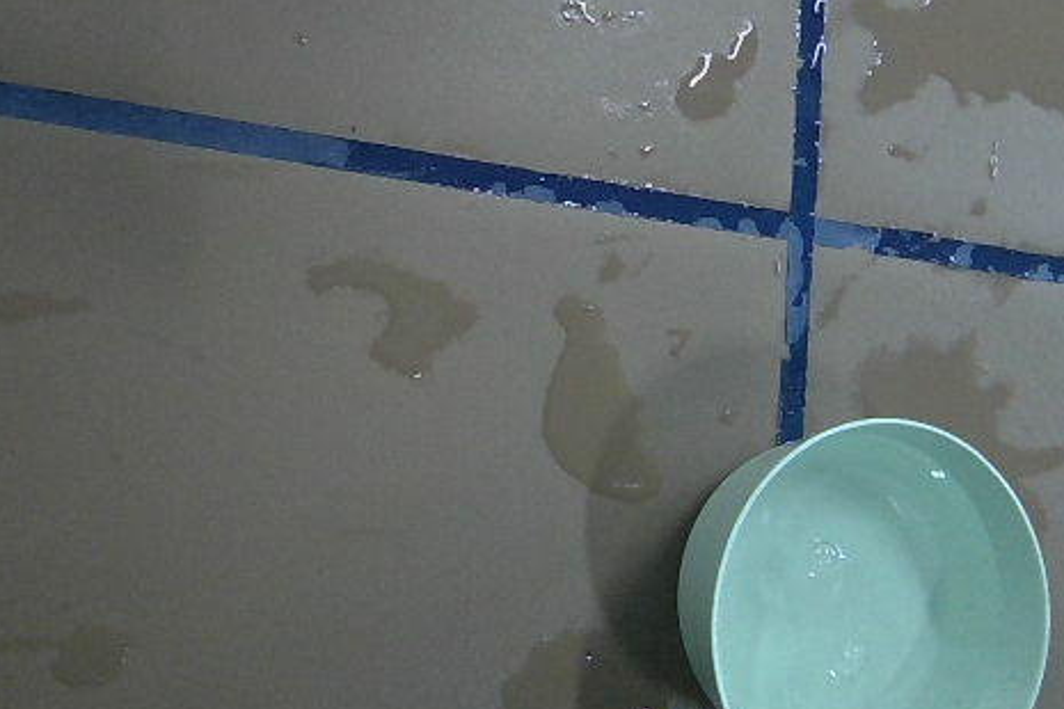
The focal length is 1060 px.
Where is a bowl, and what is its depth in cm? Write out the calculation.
Position in the image: (863, 586)
Edges: (680, 608), (1049, 608)
Size in the image = 1049 - 680 = 369 px
Real size ≈ 12.0 cm
Depth = focal length * real size / size in the image = 1060 * 12.0 / 369 = 34.5 cm
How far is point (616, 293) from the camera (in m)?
0.35
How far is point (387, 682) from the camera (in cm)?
31.6
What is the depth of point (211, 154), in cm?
31.5
